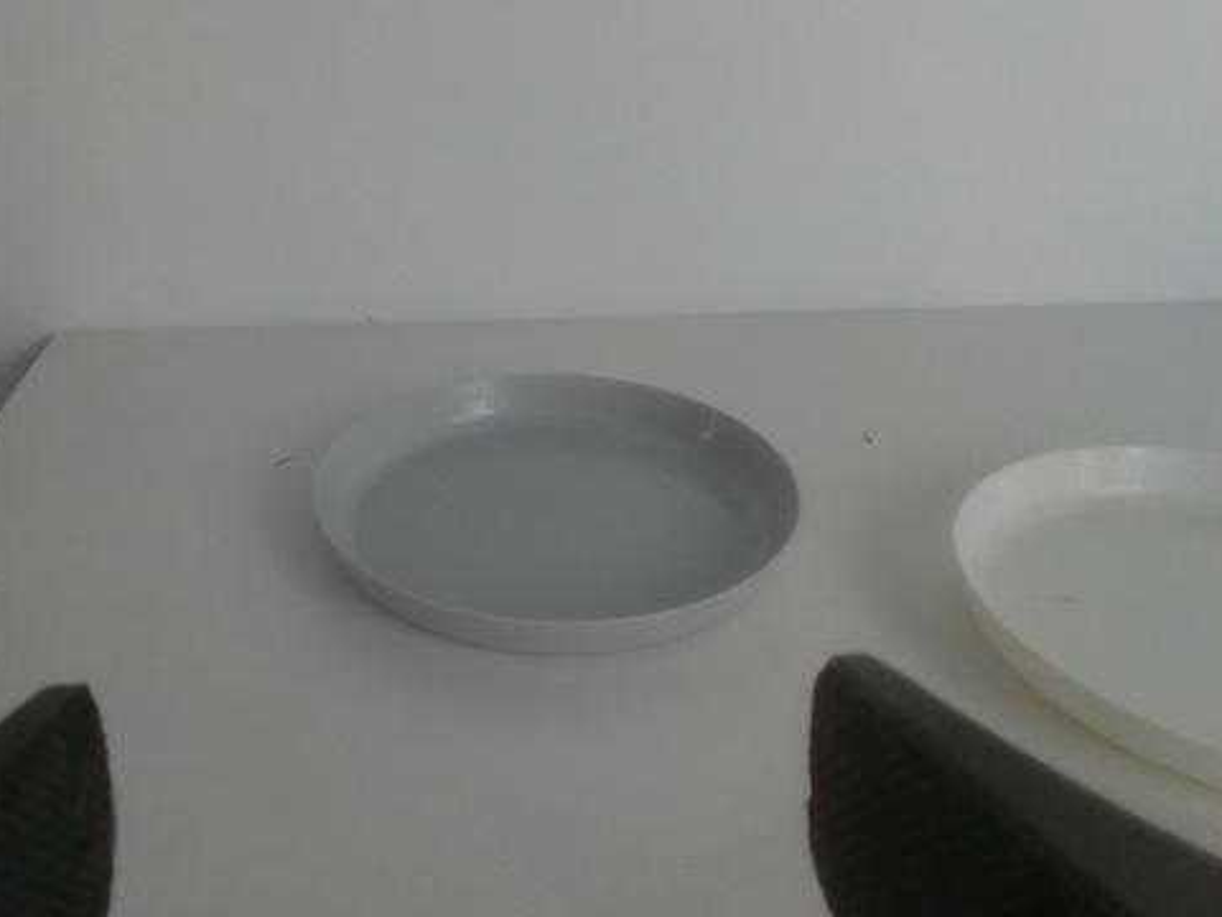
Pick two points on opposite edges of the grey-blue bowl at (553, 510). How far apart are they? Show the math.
True size ≈ 18.6 cm
Opposite edges: (316, 514), (798, 514)
Size in the image = 798 - 316 = 482 px
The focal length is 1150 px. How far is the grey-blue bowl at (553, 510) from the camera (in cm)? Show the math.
Depth = focal length * true size / size in the image = 1150 * 18.6 / 482 = 44.4 cm
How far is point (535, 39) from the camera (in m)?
0.572
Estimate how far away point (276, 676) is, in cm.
38.3
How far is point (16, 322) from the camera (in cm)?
65.3
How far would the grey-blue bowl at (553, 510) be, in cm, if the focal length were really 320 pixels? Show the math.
Depth = focal length * true size / size in the image = 320 * 18.6 / 482 = 12.3 cm
